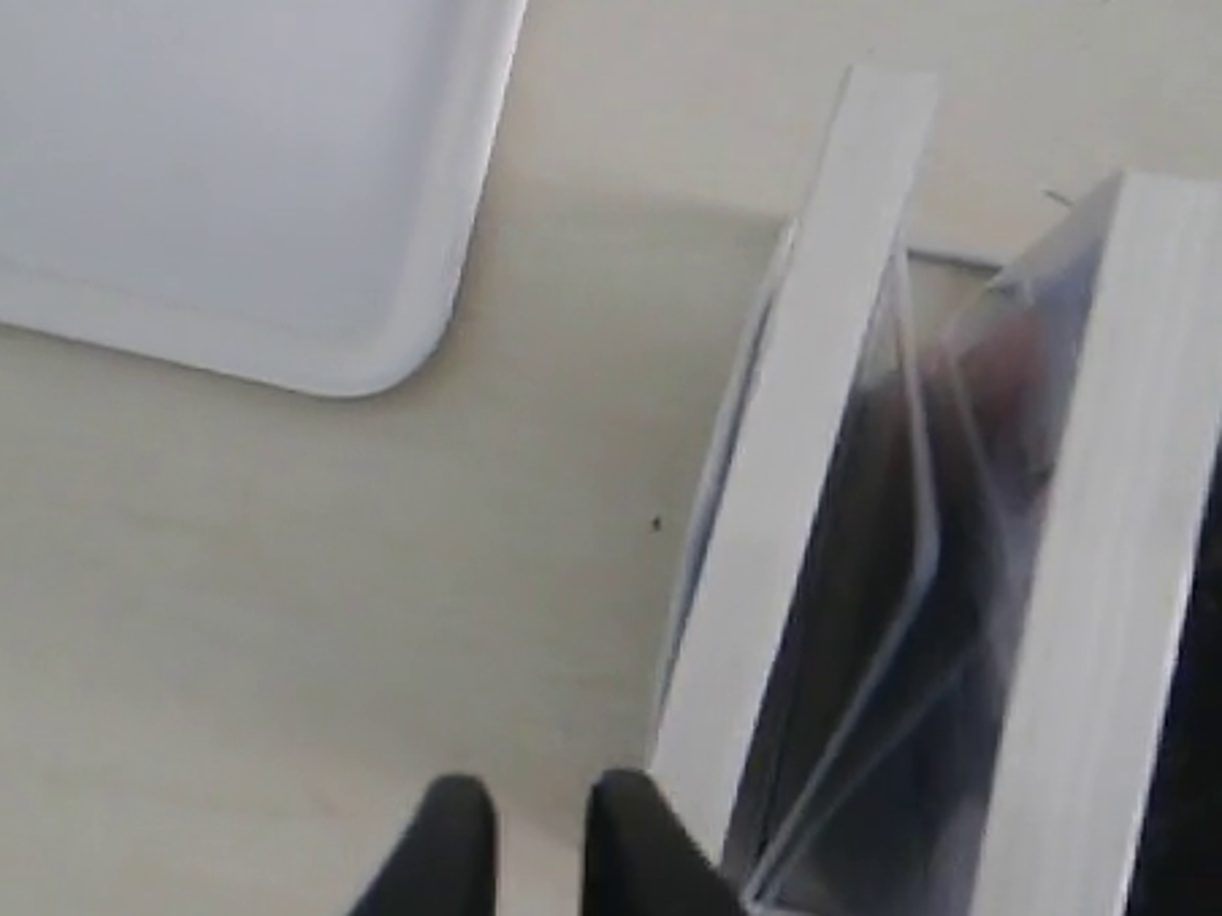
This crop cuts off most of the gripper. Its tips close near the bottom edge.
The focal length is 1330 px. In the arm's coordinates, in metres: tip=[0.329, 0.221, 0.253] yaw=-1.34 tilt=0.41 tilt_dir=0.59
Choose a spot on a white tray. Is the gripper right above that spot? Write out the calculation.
White tray: pixel (196, 147)
Going straight down, the gripper lands at: (667, 661)
Error right in the picture ≈ -0.143 m
Error up in the picture ≈ 0.149 m
Picture right, in the arm's axes = (cos(yaw), sin(yaw)) = (cos(-1.34), sin(-1.34)) = (0.229, -0.973)
Picture up, in the arm's axes = (-sin(yaw), cos(yaw)) = (0.973, 0.229)
Move = error right · picture right + error up · picture up = -0.143 · (0.229, -0.973) + 0.149 · (0.973, 0.229) = (0.112, 0.173) m
Target = tip + move = (0.329, 0.221) + (0.112, 0.173) = (0.441, 0.394) m
Length of the move = √(0.112² + 0.173²) = 0.206 m
Lined up (within 0.02 m)? 0.206 ≥ 0.02, so no
